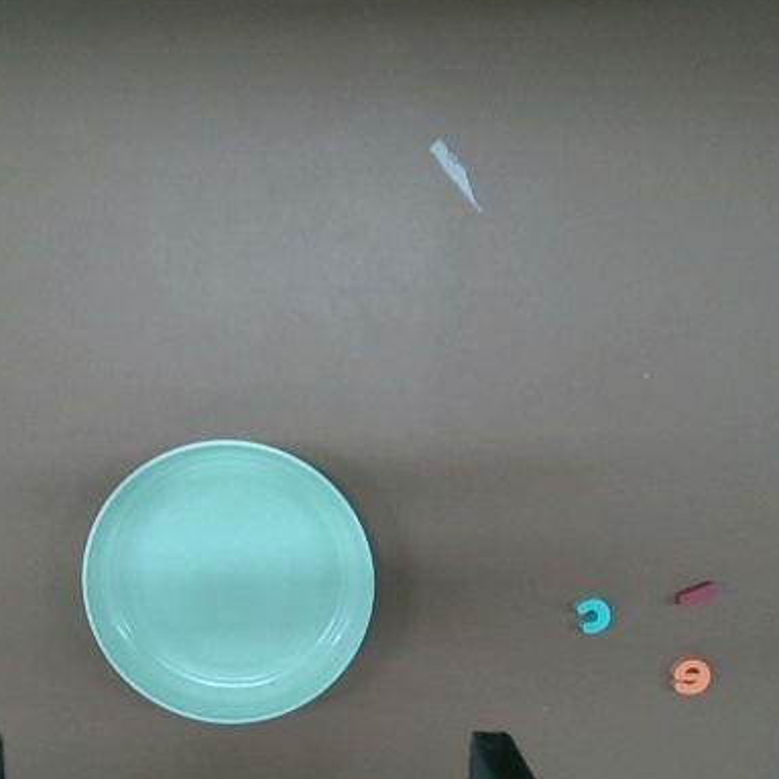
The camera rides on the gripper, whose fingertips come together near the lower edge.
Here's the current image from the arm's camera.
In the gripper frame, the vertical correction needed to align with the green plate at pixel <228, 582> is 2.5 in down.
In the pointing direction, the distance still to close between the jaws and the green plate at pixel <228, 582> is 15.1 in.
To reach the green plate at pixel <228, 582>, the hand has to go left.
